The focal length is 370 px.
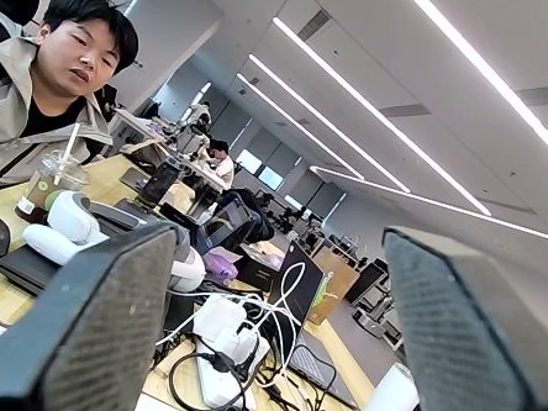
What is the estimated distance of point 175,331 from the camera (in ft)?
2.039

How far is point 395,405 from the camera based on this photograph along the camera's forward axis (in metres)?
0.825

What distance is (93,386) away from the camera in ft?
0.202

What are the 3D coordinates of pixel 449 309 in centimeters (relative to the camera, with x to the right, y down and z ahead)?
(3.2, 1.9, 6.6)

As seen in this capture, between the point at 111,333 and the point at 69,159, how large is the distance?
0.826 m

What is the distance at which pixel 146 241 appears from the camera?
81 millimetres

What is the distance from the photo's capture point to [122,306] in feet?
0.231

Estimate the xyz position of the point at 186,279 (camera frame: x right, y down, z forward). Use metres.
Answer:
(-0.174, 0.148, 0.742)

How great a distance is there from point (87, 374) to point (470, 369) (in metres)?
0.063

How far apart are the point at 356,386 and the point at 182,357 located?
648mm

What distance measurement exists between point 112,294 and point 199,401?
580mm

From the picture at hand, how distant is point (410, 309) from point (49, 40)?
3.488 ft

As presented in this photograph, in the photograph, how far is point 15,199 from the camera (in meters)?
0.785

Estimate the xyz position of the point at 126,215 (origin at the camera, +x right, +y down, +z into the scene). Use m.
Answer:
(-0.347, 0.024, 0.889)

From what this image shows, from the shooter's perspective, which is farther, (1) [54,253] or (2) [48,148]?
(2) [48,148]

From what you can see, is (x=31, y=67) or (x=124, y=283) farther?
(x=31, y=67)

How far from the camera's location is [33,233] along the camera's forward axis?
599 millimetres

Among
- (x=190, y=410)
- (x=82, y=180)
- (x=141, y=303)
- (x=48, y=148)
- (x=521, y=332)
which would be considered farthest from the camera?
(x=48, y=148)

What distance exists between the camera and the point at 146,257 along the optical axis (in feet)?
0.263

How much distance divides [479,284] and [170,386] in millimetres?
580

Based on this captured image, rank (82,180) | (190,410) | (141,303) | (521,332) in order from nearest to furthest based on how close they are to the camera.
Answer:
1. (521,332)
2. (141,303)
3. (190,410)
4. (82,180)

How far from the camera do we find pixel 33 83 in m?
0.918

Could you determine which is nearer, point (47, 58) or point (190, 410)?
point (190, 410)
